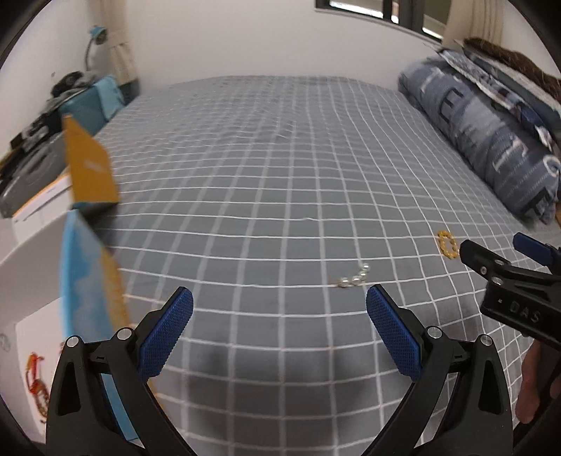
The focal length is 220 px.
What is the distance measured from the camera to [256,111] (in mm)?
653

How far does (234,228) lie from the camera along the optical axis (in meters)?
0.304

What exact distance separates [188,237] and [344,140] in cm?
46.0

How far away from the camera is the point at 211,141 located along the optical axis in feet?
1.684

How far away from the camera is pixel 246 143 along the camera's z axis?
0.494m

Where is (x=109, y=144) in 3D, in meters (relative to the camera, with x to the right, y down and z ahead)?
(-0.623, -0.314, 0.561)

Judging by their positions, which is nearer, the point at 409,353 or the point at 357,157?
the point at 409,353

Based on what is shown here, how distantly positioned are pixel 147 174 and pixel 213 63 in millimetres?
807

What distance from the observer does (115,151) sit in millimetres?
518

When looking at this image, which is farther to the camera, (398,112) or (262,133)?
(398,112)

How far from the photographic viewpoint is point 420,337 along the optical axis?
0.201 feet

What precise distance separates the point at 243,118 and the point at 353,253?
1.839ft

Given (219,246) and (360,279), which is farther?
(219,246)

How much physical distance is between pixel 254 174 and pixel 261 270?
0.214 metres

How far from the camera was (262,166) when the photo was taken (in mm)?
421

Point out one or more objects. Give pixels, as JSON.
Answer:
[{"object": "short silver chain", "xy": [356, 281]}, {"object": "white box", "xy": [32, 253]}]

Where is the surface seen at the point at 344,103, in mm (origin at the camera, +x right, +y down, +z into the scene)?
(251, -488, 701)

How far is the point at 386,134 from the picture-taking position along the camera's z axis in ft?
1.885
